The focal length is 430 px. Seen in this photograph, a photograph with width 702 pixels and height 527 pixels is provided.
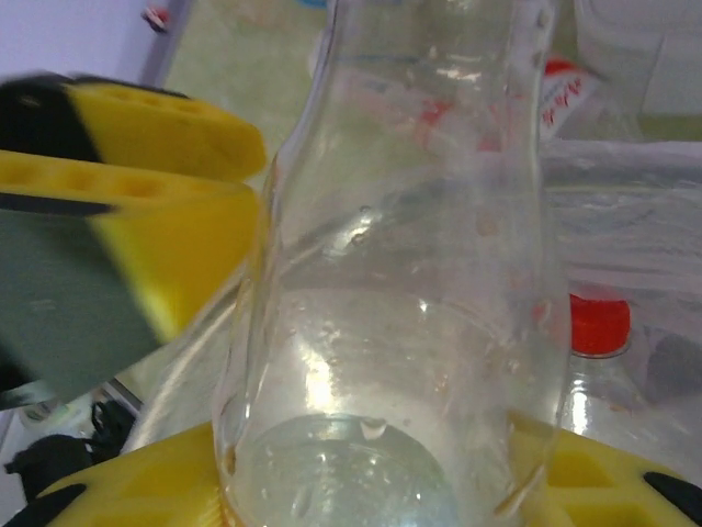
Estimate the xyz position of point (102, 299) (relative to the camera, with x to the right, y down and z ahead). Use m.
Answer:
(-0.054, 0.007, 0.091)

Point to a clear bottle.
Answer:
(406, 275)

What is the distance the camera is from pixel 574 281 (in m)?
0.36

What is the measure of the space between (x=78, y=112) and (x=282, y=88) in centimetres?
38.8

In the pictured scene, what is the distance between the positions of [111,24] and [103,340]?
2.224ft

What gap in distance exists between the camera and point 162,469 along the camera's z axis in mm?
71

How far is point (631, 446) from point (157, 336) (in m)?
0.30

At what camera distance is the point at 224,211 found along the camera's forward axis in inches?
4.03

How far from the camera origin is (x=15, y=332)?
0.09 metres

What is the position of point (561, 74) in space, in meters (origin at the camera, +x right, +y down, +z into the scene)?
(0.145, -0.133, 0.297)

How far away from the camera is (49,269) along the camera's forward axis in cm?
8.5

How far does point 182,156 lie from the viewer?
0.496 ft

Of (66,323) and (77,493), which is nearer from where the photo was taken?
(77,493)

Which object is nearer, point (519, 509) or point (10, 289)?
point (519, 509)

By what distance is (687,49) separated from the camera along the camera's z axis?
246mm

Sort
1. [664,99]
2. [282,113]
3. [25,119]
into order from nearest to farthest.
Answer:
[25,119] < [664,99] < [282,113]

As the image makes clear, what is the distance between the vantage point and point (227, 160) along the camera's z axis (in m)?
0.15

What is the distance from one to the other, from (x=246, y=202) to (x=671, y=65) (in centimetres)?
28.9
